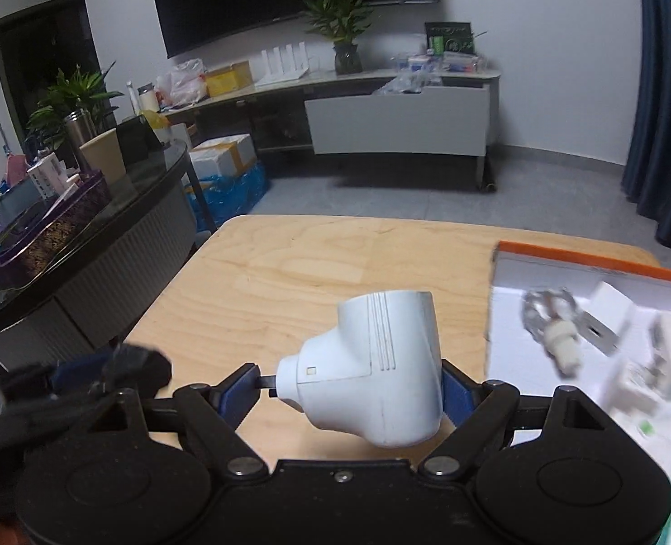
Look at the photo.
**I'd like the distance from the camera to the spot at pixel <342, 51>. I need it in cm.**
109.7

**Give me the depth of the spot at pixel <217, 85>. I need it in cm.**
132.7

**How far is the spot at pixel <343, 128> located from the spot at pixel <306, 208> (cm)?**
32.9

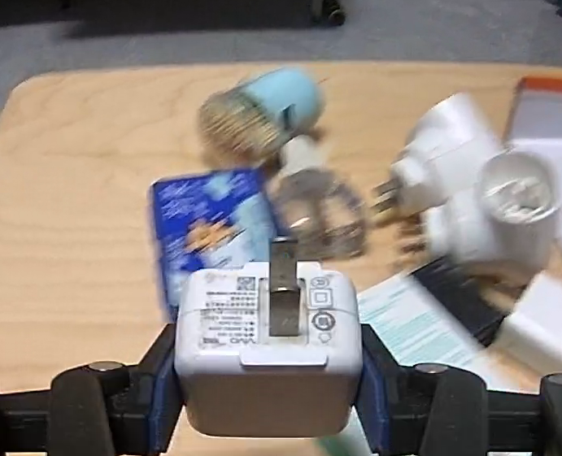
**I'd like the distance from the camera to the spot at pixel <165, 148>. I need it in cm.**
37.1

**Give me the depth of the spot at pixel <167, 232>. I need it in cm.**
27.5

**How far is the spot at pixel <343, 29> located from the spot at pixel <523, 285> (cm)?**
114.6

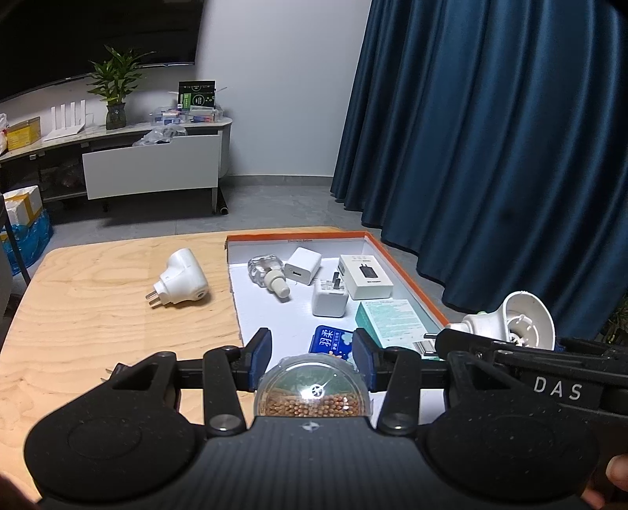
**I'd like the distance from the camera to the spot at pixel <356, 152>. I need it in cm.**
156.0

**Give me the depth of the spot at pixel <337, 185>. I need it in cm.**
169.7

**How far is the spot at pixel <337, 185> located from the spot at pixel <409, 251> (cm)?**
61.7

